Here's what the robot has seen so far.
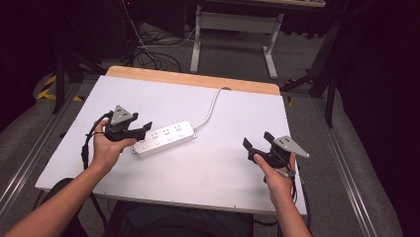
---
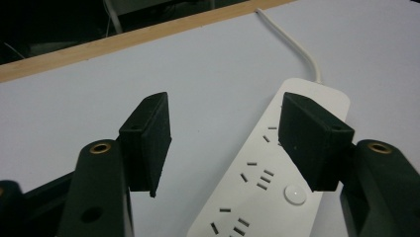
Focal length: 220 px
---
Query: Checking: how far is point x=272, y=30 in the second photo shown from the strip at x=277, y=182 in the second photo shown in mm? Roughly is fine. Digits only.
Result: 296
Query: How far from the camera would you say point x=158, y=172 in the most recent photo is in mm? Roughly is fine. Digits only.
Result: 88
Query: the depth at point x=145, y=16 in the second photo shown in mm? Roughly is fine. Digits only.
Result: 1773
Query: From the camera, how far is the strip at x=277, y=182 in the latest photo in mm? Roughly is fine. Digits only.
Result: 158
